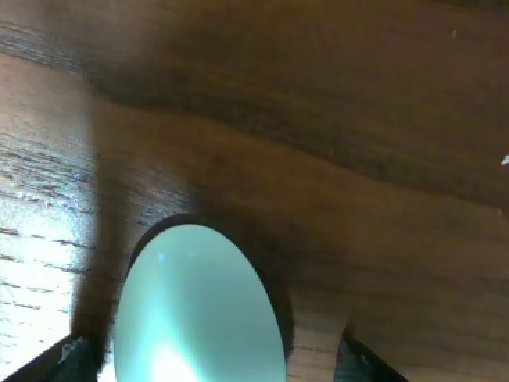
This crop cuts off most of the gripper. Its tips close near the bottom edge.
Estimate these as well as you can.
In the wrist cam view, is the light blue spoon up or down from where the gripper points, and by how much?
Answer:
1.4 cm up
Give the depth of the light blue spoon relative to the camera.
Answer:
~8.3 cm
